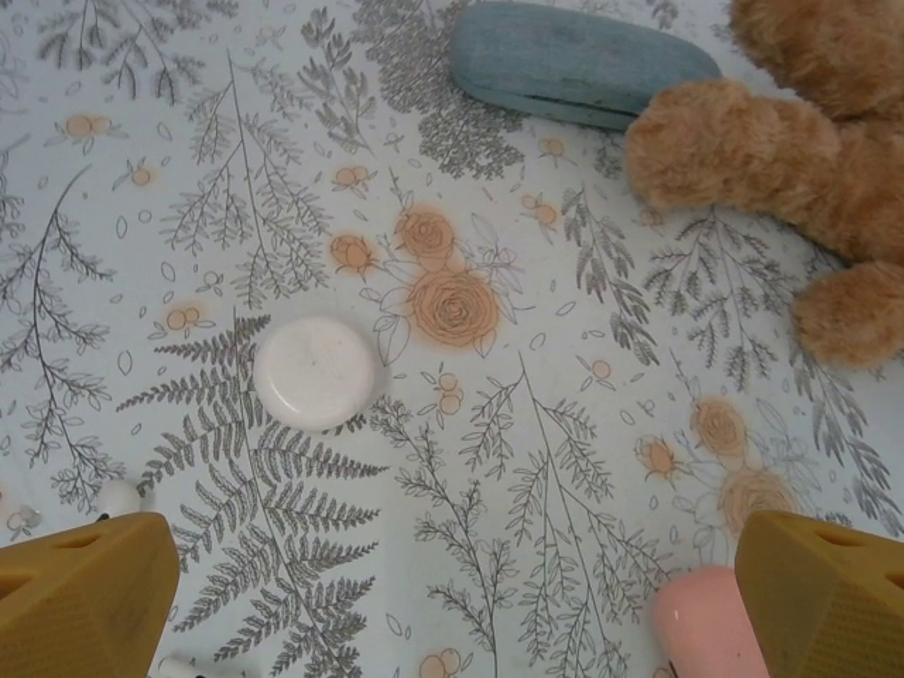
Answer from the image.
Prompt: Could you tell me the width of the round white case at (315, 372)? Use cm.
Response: About 4.8 centimeters across.

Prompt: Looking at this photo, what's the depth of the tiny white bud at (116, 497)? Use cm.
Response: The camera is 20.7 centimeters from the tiny white bud at (116, 497).

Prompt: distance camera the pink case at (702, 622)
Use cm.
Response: The camera is 21.5 centimeters from the pink case at (702, 622).

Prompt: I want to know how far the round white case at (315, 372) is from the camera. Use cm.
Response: Estimated at 23.1 centimeters.

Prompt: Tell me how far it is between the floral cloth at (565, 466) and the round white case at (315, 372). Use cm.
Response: Close to 11.8 centimeters.

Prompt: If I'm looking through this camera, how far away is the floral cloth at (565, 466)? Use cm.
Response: 25.1 centimeters or so.

